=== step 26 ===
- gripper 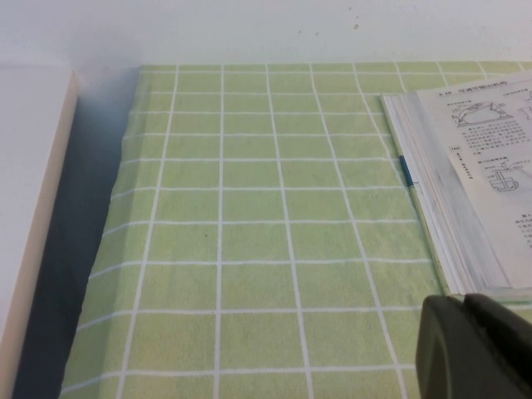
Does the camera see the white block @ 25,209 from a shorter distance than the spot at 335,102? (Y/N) Y.
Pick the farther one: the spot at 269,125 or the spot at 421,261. The spot at 269,125.
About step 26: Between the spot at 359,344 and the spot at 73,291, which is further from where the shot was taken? The spot at 73,291.
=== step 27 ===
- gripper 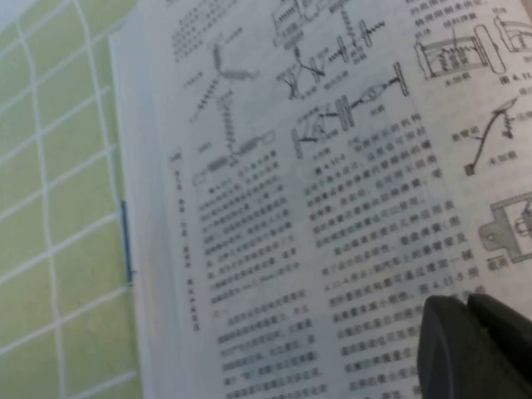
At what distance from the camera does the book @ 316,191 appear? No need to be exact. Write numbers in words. Two hundred eight millimetres.
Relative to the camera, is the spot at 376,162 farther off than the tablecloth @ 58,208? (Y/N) N.
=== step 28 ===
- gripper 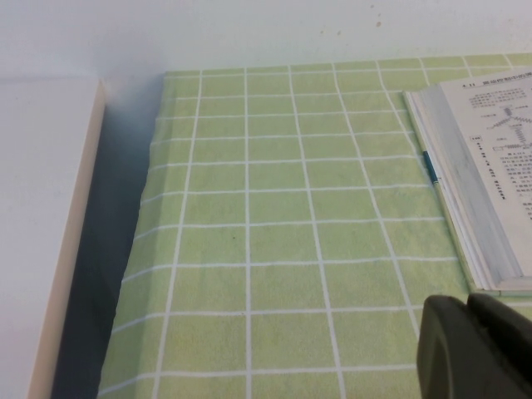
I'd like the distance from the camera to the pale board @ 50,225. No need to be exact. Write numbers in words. Three hundred ninety-four millimetres.
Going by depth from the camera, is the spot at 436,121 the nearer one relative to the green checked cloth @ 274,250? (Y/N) N.
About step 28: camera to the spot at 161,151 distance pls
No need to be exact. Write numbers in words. Four hundred sixty-six millimetres.
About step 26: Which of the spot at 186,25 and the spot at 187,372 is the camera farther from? The spot at 186,25.
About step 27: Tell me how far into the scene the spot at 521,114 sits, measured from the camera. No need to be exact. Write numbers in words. One hundred seventy millimetres.
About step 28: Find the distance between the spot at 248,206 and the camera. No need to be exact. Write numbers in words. Three hundred ninety-eight millimetres.
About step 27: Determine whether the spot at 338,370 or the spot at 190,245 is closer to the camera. The spot at 338,370.
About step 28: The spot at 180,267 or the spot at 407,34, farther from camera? The spot at 407,34.
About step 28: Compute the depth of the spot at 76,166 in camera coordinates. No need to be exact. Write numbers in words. Four hundred fifty-four millimetres.
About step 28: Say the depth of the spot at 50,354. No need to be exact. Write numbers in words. Three hundred seventeen millimetres.
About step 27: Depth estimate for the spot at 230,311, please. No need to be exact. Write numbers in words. Two hundred twenty-three millimetres.
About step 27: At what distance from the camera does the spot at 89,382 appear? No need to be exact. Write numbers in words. Two hundred sixty millimetres.
